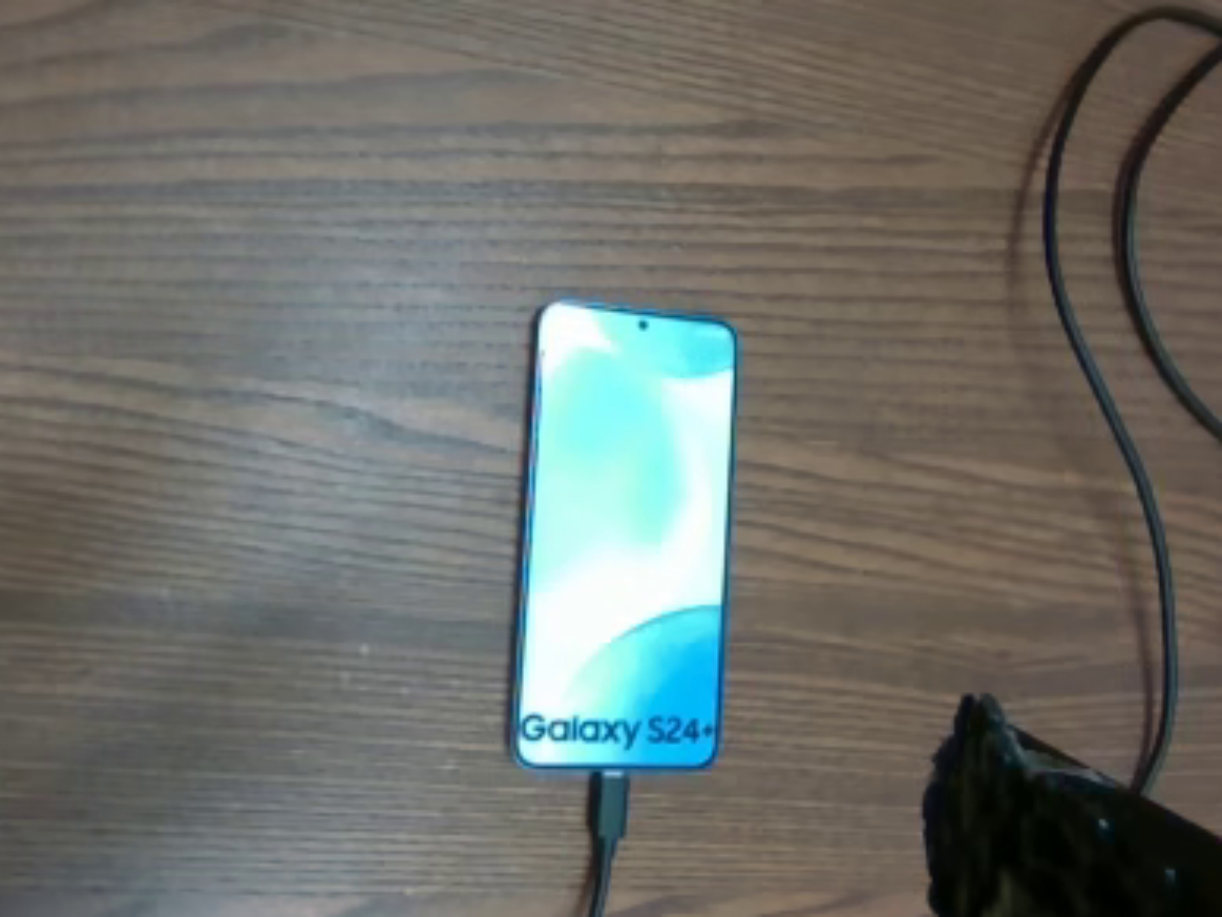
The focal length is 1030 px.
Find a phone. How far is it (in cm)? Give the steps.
Pixel: (618, 691)
Edges: (613, 768), (637, 309)
Span in the image = √((637 − 613)² + (768 − 309)²) = 460 px
True span ≈ 15.7 cm
Depth = focal length × true span ÷ span in the image = 1030 × 15.7 ÷ 460 = 35.2 cm
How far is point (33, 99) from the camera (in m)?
0.32
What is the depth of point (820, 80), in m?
0.39
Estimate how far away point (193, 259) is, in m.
0.33
